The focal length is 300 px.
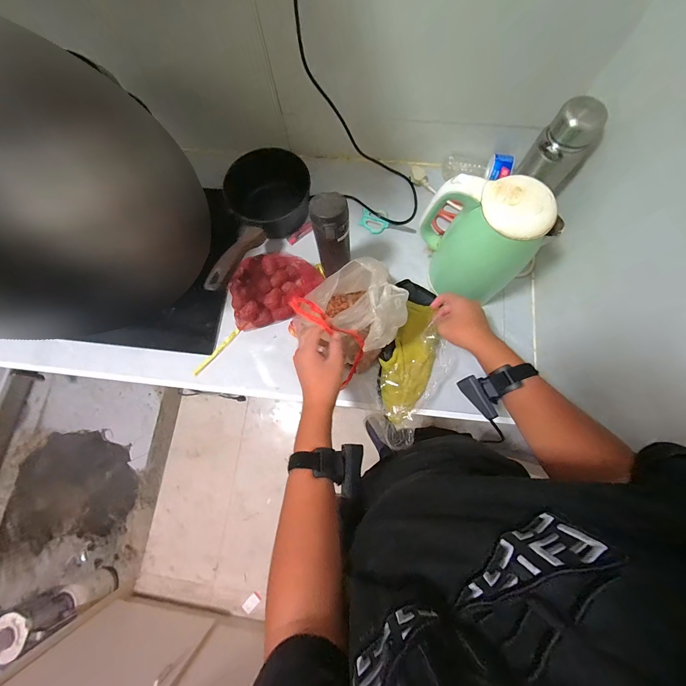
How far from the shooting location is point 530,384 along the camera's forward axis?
1.328ft

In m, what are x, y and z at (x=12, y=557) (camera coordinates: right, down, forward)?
(-1.390, 0.903, 1.261)

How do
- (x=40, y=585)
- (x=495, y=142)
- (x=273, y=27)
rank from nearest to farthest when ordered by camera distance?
(x=273, y=27) < (x=495, y=142) < (x=40, y=585)

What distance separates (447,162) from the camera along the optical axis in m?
0.699

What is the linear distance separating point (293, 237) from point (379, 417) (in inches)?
17.63

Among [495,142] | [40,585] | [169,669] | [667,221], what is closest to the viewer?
[667,221]

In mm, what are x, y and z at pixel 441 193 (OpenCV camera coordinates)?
(161, -242, 487)

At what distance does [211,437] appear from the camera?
1.333 meters

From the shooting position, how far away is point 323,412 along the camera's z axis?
422 millimetres

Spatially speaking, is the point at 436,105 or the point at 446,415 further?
the point at 436,105

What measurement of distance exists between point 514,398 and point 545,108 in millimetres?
553

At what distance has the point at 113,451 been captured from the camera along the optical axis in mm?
1340

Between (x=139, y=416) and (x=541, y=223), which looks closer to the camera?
(x=541, y=223)

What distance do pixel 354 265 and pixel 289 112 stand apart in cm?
42.3

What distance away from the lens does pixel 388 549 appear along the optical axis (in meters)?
0.313

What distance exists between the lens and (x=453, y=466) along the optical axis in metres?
0.386

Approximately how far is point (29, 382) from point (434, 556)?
6.122 feet

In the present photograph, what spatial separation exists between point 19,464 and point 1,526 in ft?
0.851

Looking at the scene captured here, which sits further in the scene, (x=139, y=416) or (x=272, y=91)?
(x=139, y=416)

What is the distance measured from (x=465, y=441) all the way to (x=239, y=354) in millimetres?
471

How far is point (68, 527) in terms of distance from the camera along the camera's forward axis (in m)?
1.304

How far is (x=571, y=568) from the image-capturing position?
19.1cm

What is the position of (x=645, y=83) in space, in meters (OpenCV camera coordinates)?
(0.434, -0.372, 0.430)
